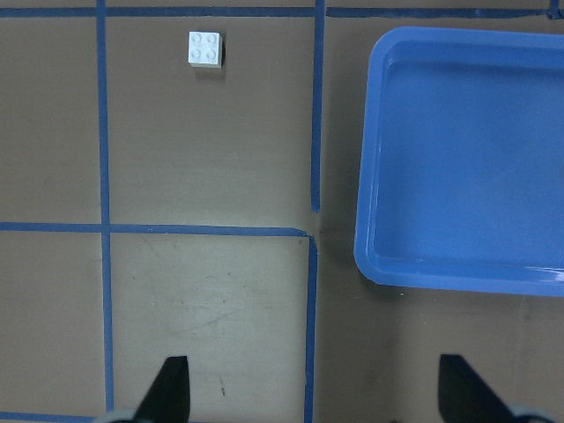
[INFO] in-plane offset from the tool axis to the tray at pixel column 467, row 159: right by 0.187 m, up by 0.084 m
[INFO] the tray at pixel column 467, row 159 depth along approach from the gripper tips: 0.302 m
